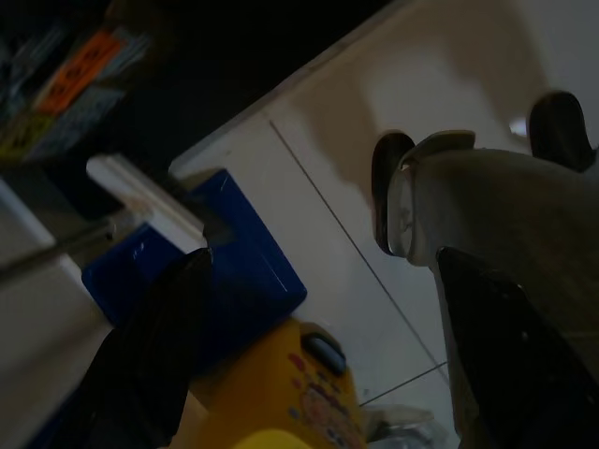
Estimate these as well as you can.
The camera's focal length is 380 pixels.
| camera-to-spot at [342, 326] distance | 70.3 centimeters |
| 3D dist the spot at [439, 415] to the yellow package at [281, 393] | 41.6 centimeters |
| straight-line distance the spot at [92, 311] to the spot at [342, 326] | 42.5 centimeters |
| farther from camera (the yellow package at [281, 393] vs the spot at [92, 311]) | the spot at [92, 311] |
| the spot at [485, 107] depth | 58.2 centimeters |
